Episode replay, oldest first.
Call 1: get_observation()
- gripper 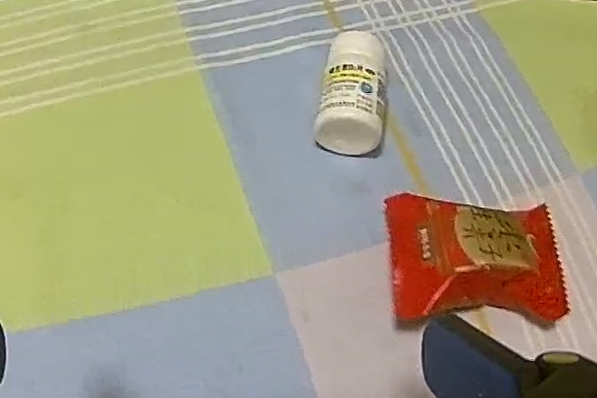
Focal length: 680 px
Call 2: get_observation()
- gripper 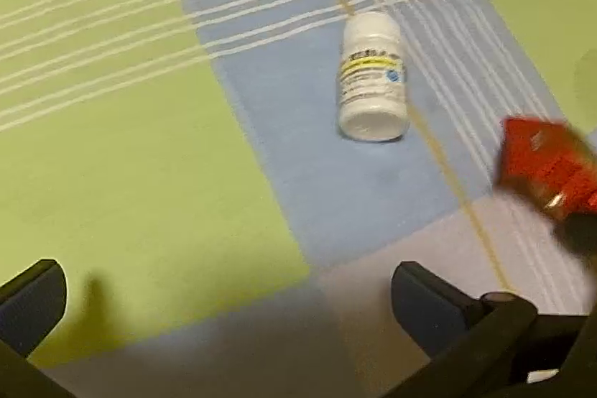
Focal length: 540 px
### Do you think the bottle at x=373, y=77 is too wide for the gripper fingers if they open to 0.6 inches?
yep

